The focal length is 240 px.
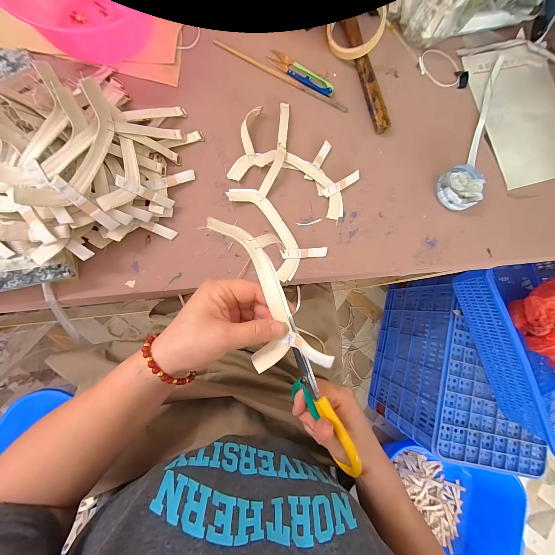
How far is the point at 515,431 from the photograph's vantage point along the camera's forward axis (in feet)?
2.490

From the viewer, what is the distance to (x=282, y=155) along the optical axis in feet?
1.214

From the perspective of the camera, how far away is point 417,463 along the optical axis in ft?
3.253

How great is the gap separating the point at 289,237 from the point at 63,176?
28.4 centimetres

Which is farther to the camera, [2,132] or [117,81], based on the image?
[117,81]

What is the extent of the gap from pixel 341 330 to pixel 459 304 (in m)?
0.461

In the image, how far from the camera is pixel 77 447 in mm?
212

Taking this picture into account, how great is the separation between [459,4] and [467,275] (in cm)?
58.4

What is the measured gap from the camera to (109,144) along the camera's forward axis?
0.969 ft

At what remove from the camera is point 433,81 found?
44.7cm

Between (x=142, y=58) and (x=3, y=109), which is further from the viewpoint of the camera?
(x=142, y=58)

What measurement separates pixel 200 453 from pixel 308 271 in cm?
25.7

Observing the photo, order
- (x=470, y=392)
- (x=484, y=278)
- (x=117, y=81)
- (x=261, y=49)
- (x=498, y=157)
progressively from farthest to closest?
(x=470, y=392)
(x=484, y=278)
(x=498, y=157)
(x=261, y=49)
(x=117, y=81)

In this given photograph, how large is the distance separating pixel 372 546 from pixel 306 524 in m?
0.059

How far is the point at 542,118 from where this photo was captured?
47.4 cm

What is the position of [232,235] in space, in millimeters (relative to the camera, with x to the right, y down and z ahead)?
(-44, -41, 236)

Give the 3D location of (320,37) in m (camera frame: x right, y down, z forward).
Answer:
(0.071, -0.400, 0.406)

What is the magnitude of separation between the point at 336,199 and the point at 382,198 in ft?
0.273

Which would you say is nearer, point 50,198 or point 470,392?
point 50,198

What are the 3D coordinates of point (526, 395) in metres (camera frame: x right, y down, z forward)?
(0.647, 0.308, 0.634)

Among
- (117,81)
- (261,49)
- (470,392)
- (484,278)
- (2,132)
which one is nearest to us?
(2,132)

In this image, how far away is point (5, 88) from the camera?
25.2 cm

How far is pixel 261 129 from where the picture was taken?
0.382m
